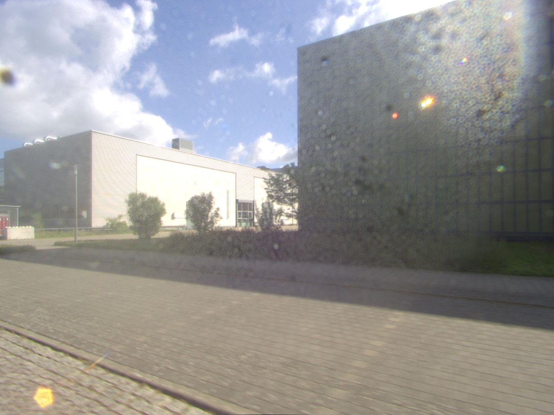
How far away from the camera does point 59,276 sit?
847 cm

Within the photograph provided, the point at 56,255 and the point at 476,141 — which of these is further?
the point at 476,141

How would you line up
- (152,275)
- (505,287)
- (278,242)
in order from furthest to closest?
(278,242)
(152,275)
(505,287)

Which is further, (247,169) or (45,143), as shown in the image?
(247,169)

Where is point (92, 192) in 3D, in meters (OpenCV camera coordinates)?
(-16.01, -1.22, 28.84)

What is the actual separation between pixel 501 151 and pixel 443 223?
3534mm

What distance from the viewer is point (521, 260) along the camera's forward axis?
369 inches

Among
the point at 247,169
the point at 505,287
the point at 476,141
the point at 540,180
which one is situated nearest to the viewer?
the point at 505,287

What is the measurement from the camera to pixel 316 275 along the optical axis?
8.07 metres

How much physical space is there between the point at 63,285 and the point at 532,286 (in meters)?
9.74

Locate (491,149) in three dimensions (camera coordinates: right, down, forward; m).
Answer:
(8.79, -2.29, 14.37)

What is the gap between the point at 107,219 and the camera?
94.6 feet

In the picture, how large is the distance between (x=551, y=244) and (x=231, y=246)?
38.4ft

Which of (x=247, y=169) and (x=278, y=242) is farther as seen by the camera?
(x=247, y=169)

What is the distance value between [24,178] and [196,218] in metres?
30.6

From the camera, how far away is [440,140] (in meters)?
15.3

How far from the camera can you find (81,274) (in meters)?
8.69

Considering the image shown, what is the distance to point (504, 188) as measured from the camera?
46.3ft

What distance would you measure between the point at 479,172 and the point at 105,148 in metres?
28.6

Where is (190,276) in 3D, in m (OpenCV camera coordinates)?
(-2.14, 1.64, 8.24)

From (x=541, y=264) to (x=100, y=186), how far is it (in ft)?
100

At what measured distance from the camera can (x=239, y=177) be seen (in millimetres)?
47367

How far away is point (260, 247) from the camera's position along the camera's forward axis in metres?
11.5
